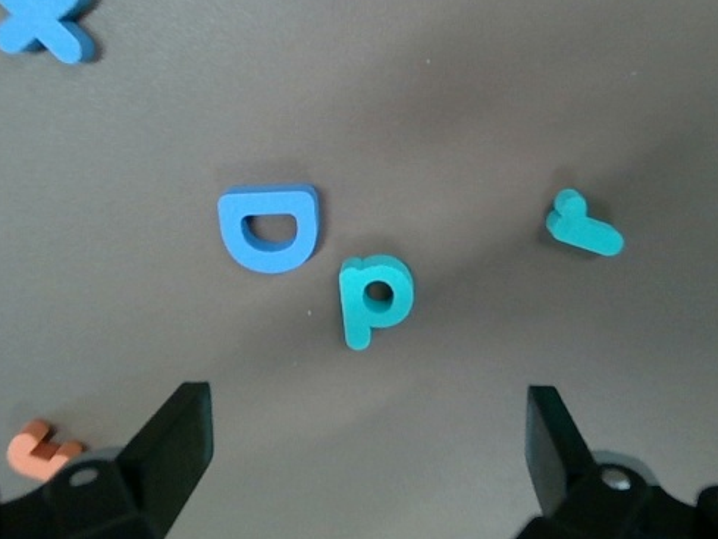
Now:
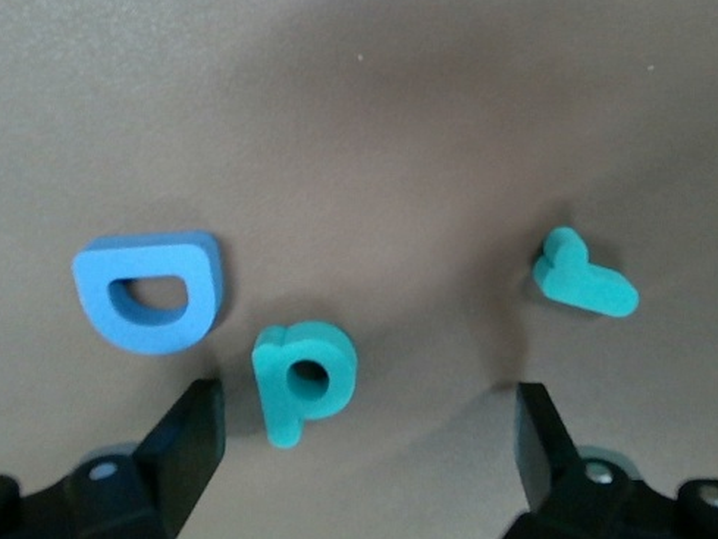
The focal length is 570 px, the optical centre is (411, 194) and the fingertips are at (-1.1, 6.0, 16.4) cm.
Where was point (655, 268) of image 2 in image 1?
[637, 221]
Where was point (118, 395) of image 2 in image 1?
[237, 306]
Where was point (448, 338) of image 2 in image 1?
[482, 269]
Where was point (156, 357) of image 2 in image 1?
[270, 275]
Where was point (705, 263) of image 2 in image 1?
[674, 220]
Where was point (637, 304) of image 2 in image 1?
[623, 248]
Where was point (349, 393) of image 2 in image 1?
[408, 308]
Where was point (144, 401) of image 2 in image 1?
[256, 310]
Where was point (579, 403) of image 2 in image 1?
[579, 325]
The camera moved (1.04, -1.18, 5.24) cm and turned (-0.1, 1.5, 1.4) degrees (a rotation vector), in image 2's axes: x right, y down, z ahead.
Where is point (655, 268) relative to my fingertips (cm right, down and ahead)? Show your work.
Match in image 1: (637, 221)
Lens distortion: small
Without the rotation = (637, 221) rotated by (0.1, -1.5, -1.4) degrees = (620, 214)
Disparity in y = 214 - 268 = -54 px
Pixels from centre = 214 - 194 = 20 px
Depth = (focal length * move down - pixels from centre * move ahead) / disparity = (570 * (-1.18) - 20 * 5.24) / (-54) = (-672.6 - 104.8) / (-54) = -777.4 / (-54) = 14.4 cm
Right of the camera = (x - centre x) * depth / focal length = (655 - 411) * 14.4 / 570 = 6.2 cm
Down from the camera = (y - centre y) * depth / focal length = (268 - 194) * 14.4 / 570 = 1.9 cm
From the fingertips = (right, down, depth) - fingertips = (6.2, 1.9, 14.4) - (-1.1, 6.0, 16.4) = (7.3, -4.1, -2.0) cm
Would closing now pinch that exact spot? no
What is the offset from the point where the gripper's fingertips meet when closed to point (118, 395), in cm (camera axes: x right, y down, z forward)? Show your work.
Match in image 1: (237, 306)
Lens distortion: small
Without the rotation = (237, 306) rotated by (0.1, -1.5, -1.4) degrees = (223, 310)
Disparity in x = 223 - 118 = 105 px
Pixels from centre = 223 - 411 = -188 px
Depth = (focal length * move right - pixels from centre * move ahead) / disparity = (570 * 1.04 - (-188) * 5.24) / 105 = (592.8 - (-985.12)) / 105 = 1577.92 / 105 = 15.0 cm
Right of the camera = (x - centre x) * depth / focal length = (118 - 411) * 15.0 / 570 = -7.7 cm
Down from the camera = (y - centre y) * depth / focal length = (395 - 194) * 15.0 / 570 = 5.3 cm
From the fingertips = (right, down, depth) - fingertips = (-7.7, 5.3, 15.0) - (-1.1, 6.0, 16.4) = (-6.6, -0.7, -1.4) cm
Would closing now pinch that exact spot? no
